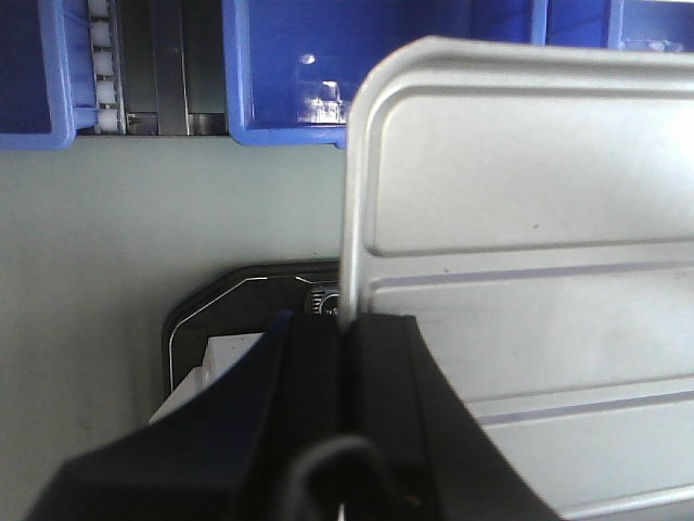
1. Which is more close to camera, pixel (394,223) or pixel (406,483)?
Pixel (406,483).
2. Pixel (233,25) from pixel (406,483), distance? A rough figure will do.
0.72 m.
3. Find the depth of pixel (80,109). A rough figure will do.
0.65 m.
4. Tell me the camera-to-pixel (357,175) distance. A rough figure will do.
0.13 m.
